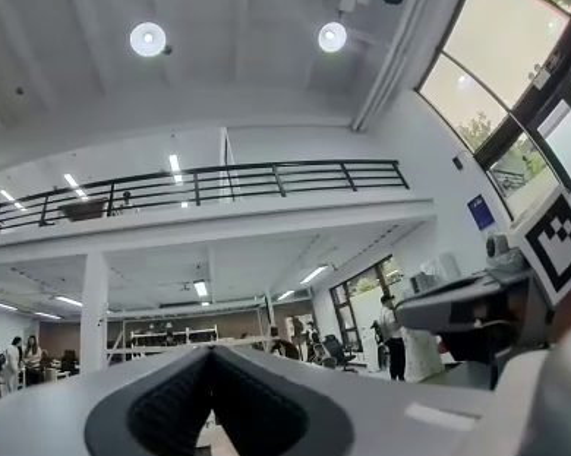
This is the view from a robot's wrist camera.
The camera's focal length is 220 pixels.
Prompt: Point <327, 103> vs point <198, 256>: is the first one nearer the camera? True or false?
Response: false

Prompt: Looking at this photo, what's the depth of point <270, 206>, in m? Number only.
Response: 2.96

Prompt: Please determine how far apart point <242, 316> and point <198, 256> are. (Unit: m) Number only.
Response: 4.49

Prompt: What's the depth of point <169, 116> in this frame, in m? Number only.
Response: 3.70

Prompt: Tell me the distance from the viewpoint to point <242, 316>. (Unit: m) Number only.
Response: 7.24

